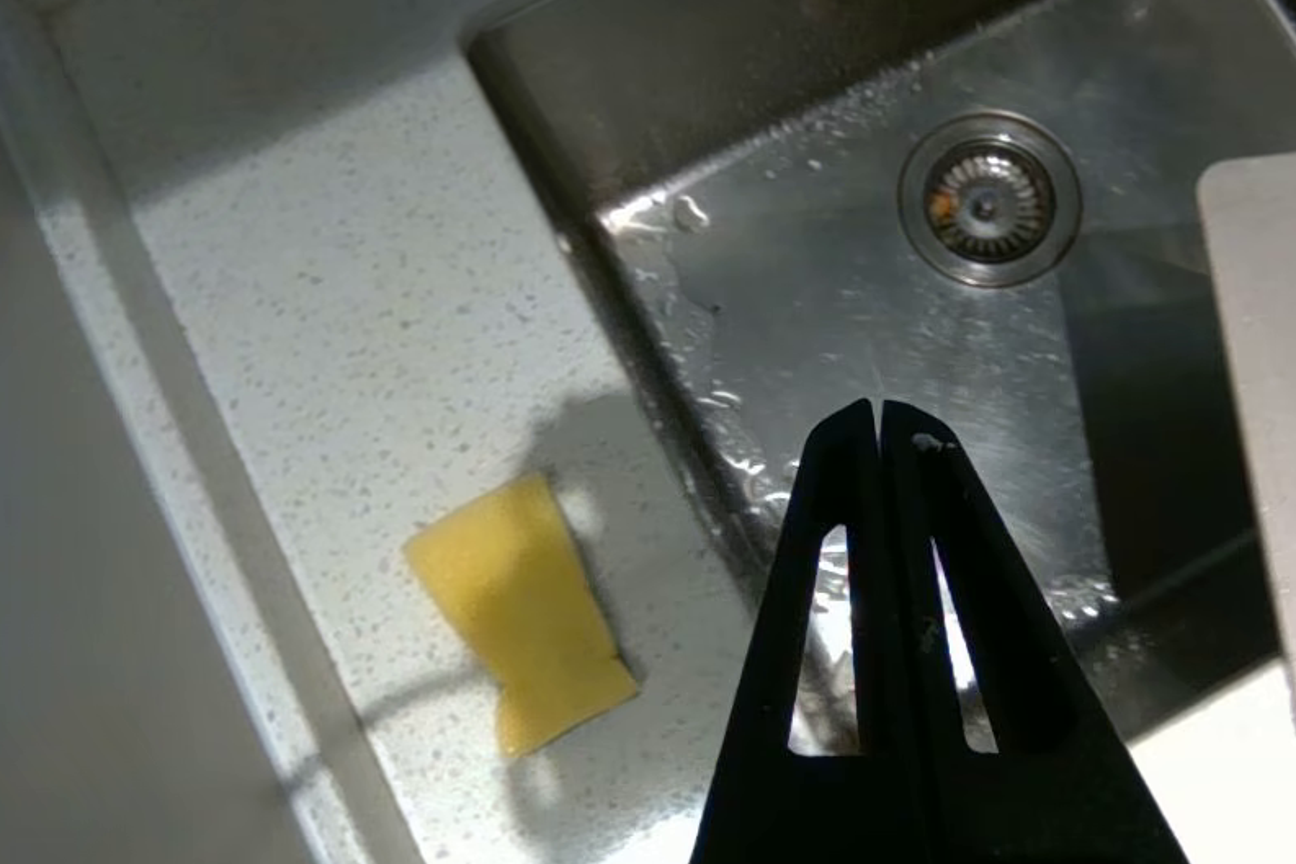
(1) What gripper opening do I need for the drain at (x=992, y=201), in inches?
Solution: 4.7 inches
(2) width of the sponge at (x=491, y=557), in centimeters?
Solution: 5.2 centimeters
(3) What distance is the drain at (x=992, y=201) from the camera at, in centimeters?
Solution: 67.8 centimeters
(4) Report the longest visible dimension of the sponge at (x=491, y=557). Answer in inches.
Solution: 3.7 inches
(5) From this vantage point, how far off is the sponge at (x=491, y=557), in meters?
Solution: 0.408 meters
